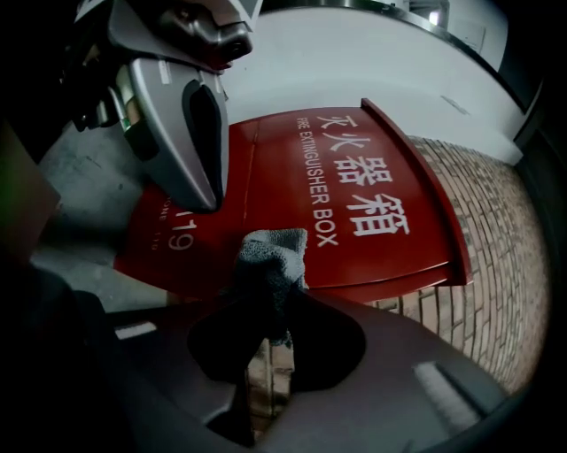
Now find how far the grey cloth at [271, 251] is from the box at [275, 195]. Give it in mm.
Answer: 68
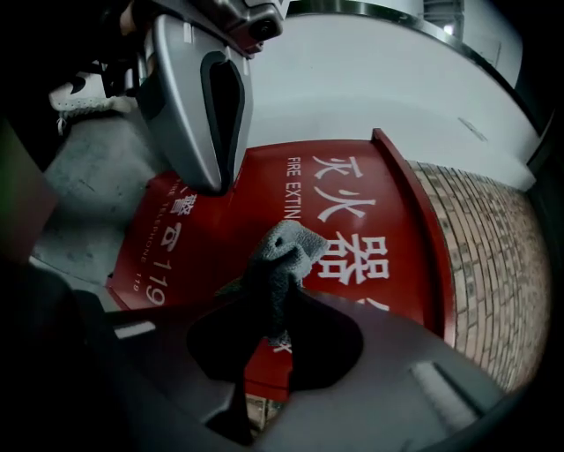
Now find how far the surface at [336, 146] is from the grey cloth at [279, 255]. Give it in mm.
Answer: 190
